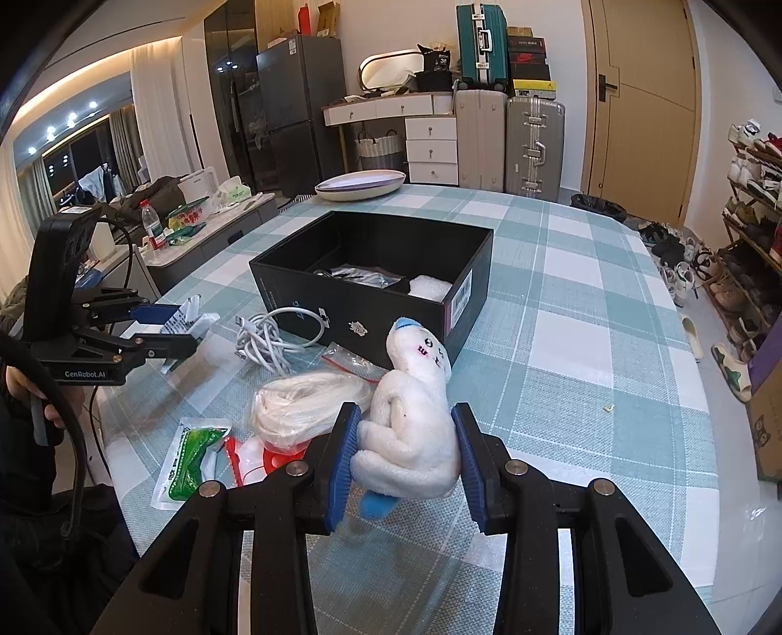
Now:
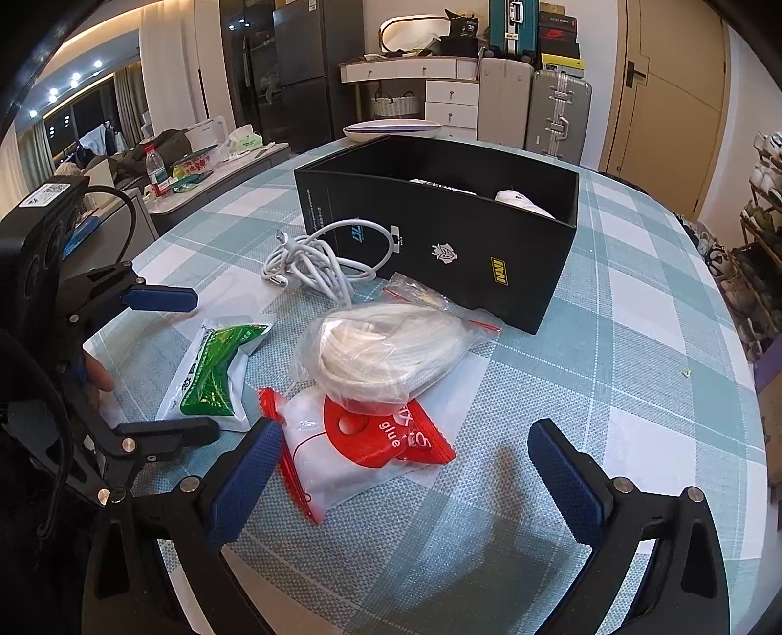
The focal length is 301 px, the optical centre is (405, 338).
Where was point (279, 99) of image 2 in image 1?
[268, 143]
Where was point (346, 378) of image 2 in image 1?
[269, 431]
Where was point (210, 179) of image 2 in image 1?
[203, 232]
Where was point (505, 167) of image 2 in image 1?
[427, 233]
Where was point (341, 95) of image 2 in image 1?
[326, 137]
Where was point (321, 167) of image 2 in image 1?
[269, 258]
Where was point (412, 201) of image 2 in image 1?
[327, 290]
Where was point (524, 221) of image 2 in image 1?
[403, 303]
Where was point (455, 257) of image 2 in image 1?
[365, 331]
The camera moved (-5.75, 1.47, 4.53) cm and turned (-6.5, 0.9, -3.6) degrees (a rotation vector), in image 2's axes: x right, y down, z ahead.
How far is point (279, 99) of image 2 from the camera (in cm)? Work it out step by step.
In image 1: (268, 143)
Lens distortion: too large to triangulate
Depth ~ 177.1 cm
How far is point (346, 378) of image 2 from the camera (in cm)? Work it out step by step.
In image 1: (269, 431)
Lens distortion: too large to triangulate
Depth ~ 10.3 cm
